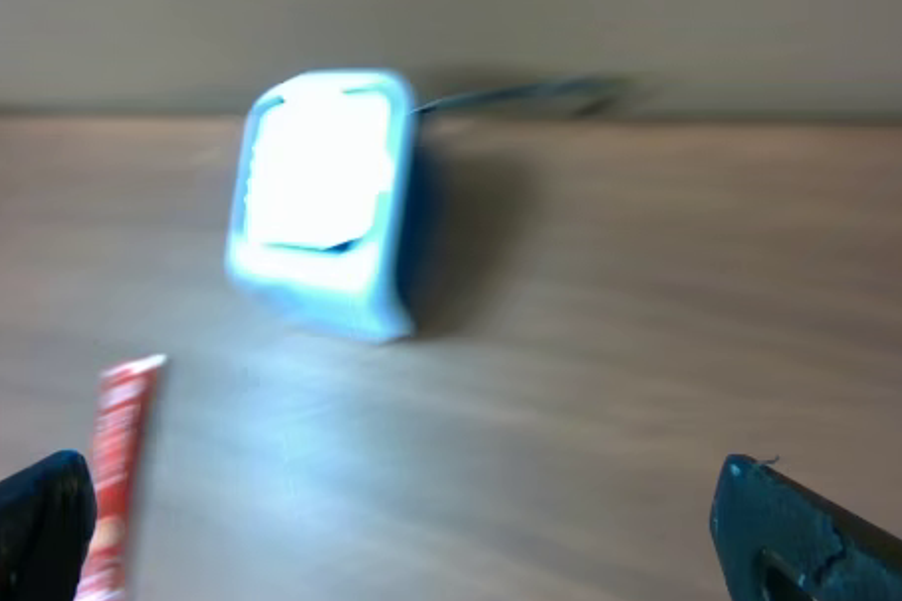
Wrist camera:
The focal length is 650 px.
<question>side-to-side offset of the red snack packet near 129,379 from fingertips
[cm]</question>
<answer>18.1cm left to line up with the red snack packet near 129,379.</answer>
<question>In the approach direction, what's the distance between the fingertips and the red snack packet near 129,379 in cm?</question>
<answer>27.2cm forward.</answer>
